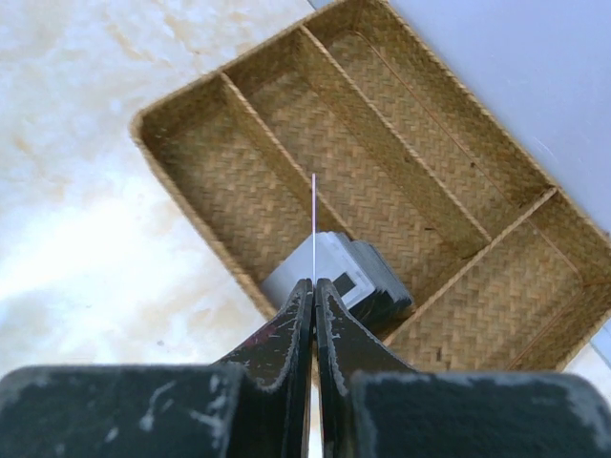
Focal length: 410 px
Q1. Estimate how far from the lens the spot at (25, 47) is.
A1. Around 39.5 centimetres

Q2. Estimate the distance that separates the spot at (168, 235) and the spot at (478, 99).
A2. Around 29.3 centimetres

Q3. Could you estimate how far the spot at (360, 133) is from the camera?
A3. Around 38.2 centimetres

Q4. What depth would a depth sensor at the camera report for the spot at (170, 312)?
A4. Around 34.3 centimetres

